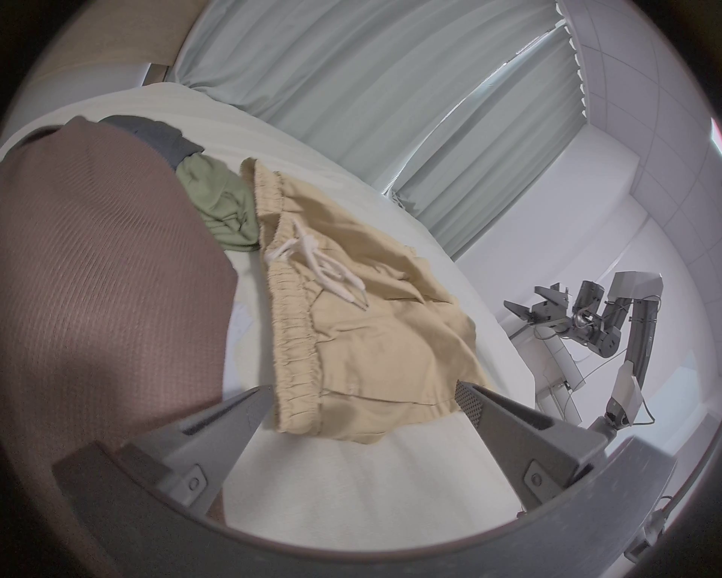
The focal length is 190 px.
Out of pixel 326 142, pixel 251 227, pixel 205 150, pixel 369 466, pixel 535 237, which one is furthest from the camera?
pixel 535 237

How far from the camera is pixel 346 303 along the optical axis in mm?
178

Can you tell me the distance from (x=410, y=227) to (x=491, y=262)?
158.2 cm

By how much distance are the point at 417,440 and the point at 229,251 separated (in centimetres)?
25.0

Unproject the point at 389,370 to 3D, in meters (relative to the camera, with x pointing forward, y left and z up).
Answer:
(0.157, -0.024, -0.069)

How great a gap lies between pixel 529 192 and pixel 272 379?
2719mm

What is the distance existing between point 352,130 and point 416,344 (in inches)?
46.44

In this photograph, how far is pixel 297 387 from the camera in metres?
0.110

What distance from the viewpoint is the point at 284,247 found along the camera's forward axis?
0.516ft

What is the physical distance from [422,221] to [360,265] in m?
1.589

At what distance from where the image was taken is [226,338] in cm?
9.9

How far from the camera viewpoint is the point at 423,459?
0.449ft

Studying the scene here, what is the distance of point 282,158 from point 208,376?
51.2 centimetres

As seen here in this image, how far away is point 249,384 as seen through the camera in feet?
0.347

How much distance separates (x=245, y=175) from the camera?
0.203 meters

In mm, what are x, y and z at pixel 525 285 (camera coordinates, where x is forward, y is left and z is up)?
(1780, -1847, 40)

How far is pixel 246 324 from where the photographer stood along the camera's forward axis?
12.9 cm

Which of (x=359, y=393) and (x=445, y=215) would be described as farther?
(x=445, y=215)

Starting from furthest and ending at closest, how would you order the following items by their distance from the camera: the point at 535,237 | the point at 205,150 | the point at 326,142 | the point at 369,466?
the point at 535,237
the point at 326,142
the point at 205,150
the point at 369,466

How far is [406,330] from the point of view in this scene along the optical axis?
0.227m

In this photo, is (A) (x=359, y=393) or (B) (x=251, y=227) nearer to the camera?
(A) (x=359, y=393)

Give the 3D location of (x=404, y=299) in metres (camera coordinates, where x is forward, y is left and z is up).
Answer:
(0.278, -0.062, -0.015)

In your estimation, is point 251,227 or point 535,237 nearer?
point 251,227
